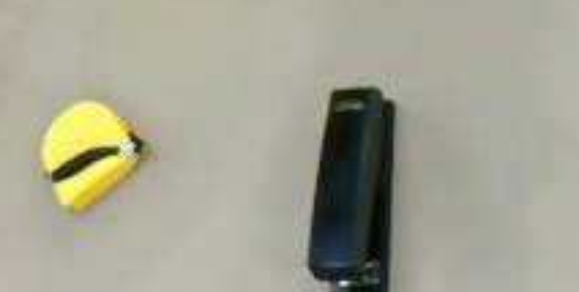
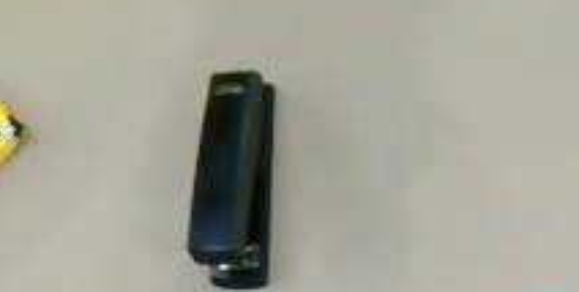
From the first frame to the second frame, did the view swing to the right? yes
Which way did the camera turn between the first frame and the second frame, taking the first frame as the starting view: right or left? right
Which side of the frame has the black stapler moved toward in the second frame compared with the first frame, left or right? left
